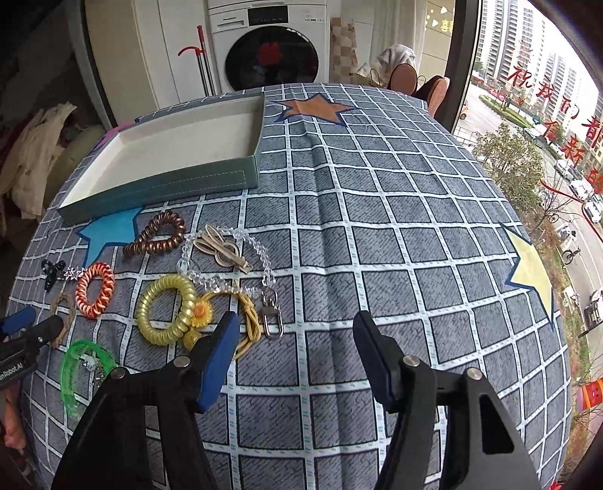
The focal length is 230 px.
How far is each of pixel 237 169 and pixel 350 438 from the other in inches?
8.51

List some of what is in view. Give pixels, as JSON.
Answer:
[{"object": "yellow coil band", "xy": [166, 315]}, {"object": "window", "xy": [565, 302]}, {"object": "clear bead chain", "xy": [217, 285]}]

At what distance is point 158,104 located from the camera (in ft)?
2.56

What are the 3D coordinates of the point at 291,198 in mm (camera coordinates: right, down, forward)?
(-4, -53, 201)

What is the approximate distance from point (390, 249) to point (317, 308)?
75 mm

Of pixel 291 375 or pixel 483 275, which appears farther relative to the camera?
pixel 483 275

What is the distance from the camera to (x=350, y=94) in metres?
0.37

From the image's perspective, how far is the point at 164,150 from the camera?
269mm

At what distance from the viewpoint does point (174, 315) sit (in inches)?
5.68

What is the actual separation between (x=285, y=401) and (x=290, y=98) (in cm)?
45.0

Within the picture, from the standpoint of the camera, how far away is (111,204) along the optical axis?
7.62 inches

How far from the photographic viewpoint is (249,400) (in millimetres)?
114

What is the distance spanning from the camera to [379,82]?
27.90 inches

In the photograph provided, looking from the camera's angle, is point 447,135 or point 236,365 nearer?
point 236,365

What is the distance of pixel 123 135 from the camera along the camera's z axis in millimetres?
301

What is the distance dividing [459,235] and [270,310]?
178 millimetres

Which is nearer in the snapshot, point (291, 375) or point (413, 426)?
point (413, 426)

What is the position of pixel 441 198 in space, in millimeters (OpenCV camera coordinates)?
(153, -61, 201)
